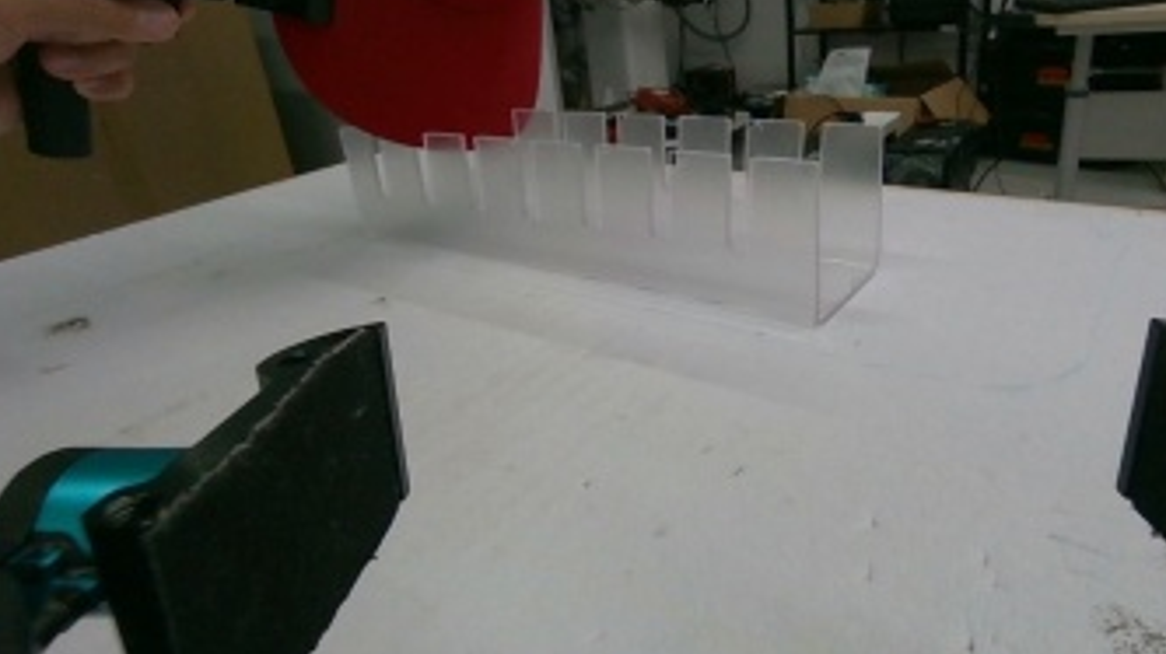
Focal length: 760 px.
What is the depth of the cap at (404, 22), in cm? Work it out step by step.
Real size ~ 12.3 cm
Edge pixels: (278, 22), (540, 22)
Size in the image = 540 - 278 = 262 px
Distance = focal length * real size / size in the image = 760 * 12.3 / 262 = 35.7 cm
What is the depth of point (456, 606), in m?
0.184
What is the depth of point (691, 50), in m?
3.531
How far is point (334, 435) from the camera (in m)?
0.077
